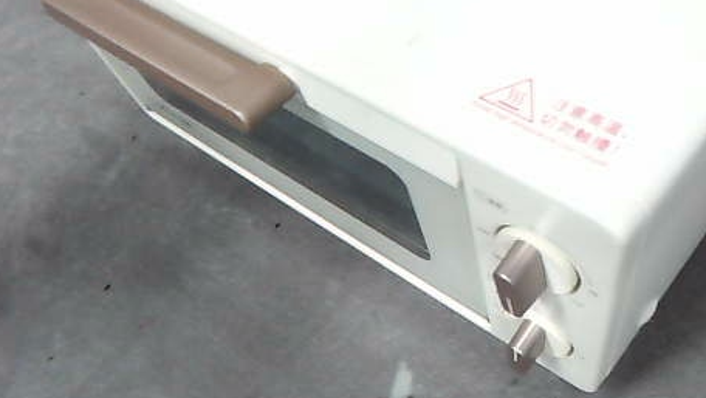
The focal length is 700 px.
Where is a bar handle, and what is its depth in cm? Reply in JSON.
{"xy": [163, 50], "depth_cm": 28.6}
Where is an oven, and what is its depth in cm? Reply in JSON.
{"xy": [511, 53], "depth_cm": 24.4}
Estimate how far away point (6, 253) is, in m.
0.504
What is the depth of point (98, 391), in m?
0.445
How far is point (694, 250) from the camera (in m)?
0.390
